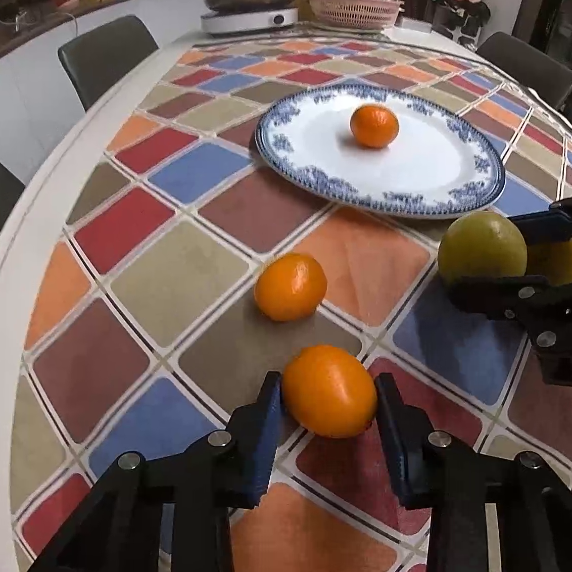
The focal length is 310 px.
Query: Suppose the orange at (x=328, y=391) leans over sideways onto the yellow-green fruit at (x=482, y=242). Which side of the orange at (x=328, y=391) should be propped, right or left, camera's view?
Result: Right.
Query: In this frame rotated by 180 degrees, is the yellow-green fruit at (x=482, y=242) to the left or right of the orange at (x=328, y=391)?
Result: Left.
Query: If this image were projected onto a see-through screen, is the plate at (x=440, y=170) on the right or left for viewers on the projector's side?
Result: Right.
